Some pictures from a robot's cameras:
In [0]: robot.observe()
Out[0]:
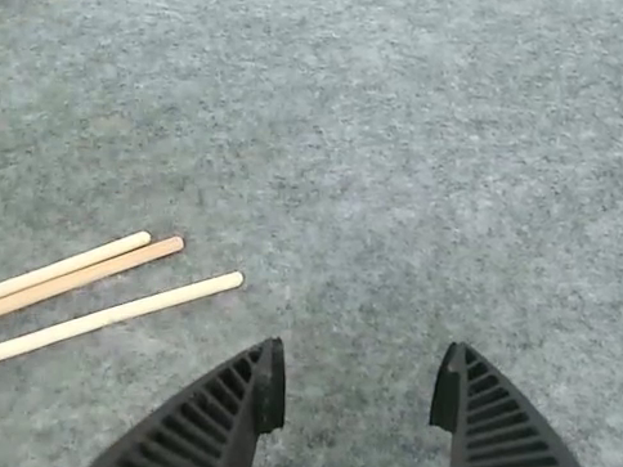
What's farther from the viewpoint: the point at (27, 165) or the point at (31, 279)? point at (27, 165)
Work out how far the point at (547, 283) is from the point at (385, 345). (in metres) 0.065
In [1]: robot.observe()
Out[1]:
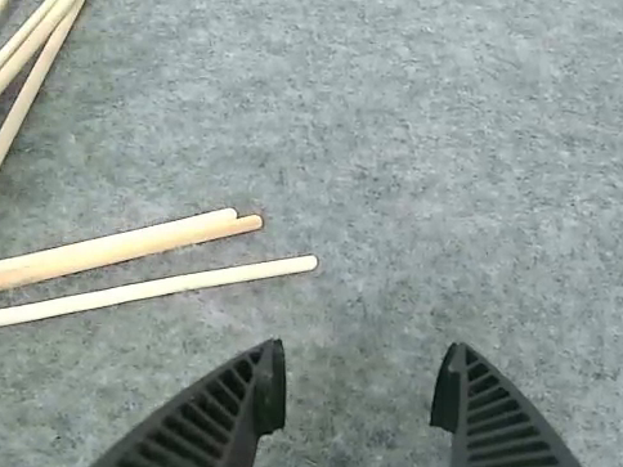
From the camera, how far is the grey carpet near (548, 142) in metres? 0.243
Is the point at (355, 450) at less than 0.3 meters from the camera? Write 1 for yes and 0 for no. 1
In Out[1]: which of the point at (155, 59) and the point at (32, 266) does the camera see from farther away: point at (155, 59)
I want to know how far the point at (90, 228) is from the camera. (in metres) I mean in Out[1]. 0.200
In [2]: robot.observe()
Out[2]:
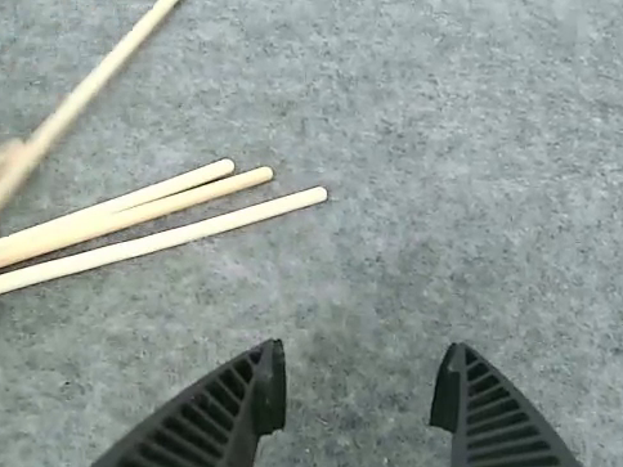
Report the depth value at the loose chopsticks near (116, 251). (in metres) 0.178
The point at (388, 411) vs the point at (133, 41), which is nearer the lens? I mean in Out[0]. point at (388, 411)
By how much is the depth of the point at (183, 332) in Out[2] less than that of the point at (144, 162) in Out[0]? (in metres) 0.063
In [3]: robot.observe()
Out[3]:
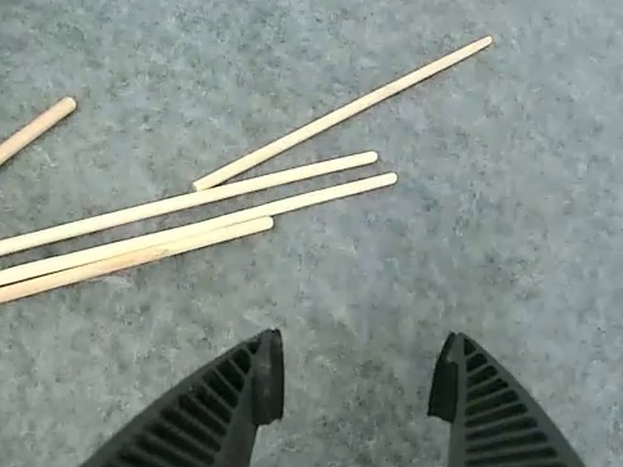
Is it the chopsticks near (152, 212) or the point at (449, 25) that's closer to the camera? chopsticks near (152, 212)
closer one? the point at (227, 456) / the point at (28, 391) point at (227, 456)
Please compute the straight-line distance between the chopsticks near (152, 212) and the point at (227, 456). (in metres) 0.156
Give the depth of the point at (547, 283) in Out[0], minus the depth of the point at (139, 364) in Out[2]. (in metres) 0.045
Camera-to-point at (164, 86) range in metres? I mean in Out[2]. 0.212
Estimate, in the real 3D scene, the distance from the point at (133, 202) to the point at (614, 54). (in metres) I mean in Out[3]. 0.297
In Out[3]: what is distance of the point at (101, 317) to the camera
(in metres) 0.222
